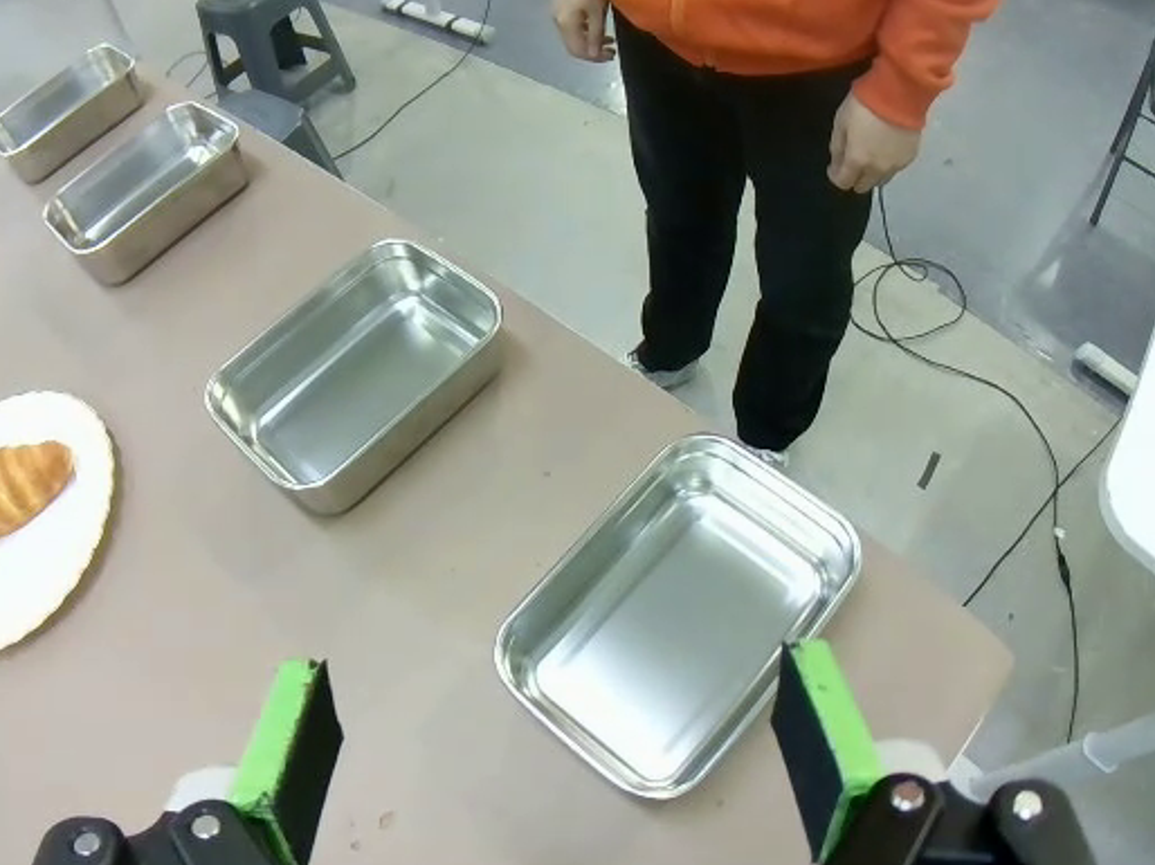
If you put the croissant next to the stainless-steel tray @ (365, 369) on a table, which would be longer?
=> the stainless-steel tray
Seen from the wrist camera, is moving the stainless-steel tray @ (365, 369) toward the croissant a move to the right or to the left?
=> left
